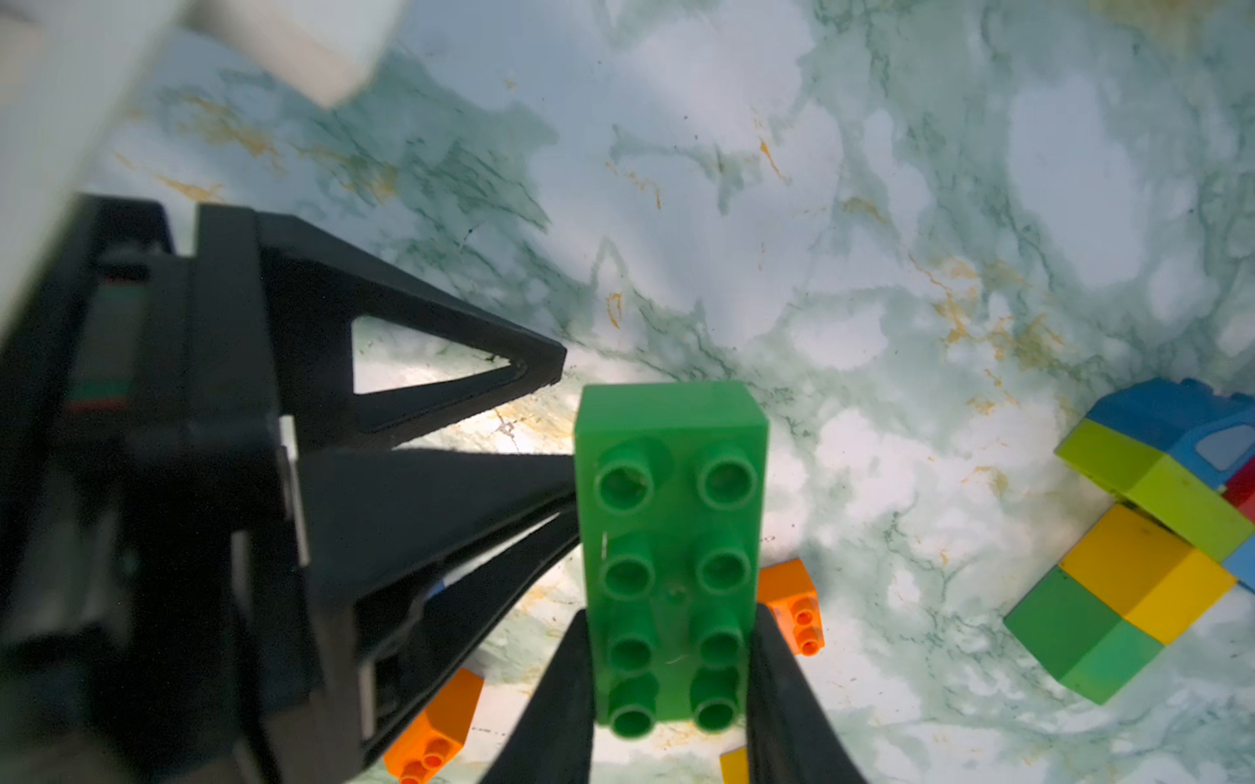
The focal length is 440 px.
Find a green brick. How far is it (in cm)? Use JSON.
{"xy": [668, 517], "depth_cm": 7.3}
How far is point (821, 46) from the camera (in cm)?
14.0
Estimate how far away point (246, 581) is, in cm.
6.5
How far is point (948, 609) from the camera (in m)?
0.220
